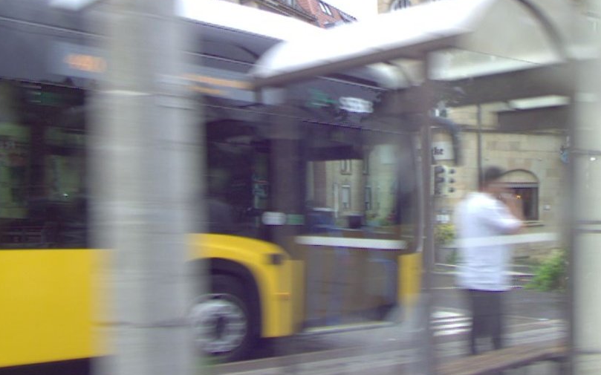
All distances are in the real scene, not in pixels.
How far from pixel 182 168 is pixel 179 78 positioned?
0.43 metres

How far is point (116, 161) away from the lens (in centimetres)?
358

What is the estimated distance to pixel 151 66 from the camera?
3.60 meters

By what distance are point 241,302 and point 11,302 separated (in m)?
2.12

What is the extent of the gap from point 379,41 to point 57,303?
3.22 metres

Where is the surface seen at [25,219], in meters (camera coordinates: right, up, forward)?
(-2.07, -0.24, 5.66)

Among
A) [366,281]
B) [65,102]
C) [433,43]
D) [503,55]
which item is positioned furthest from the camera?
[366,281]

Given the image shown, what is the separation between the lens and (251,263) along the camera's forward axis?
6921mm

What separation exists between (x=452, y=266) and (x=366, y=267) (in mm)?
2515

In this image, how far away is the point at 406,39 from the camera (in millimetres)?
4027

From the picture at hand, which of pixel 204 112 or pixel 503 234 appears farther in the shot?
pixel 503 234

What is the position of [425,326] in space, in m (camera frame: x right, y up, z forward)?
(0.71, -0.75, 4.05)

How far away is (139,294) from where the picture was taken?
139 inches

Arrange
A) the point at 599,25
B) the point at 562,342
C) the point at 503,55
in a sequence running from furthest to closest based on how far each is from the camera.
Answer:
1. the point at 503,55
2. the point at 562,342
3. the point at 599,25

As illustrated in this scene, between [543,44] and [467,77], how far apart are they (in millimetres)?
686

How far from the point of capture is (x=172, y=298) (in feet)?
11.7

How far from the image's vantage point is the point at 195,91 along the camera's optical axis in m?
3.71

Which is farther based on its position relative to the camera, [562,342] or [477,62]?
[477,62]

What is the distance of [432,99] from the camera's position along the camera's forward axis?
13.2 ft

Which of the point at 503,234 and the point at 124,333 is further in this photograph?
the point at 124,333

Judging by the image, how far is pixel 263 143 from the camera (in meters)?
5.13

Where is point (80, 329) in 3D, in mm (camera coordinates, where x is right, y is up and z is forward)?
(-1727, -1080, 5835)

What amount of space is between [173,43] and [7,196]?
2.49m
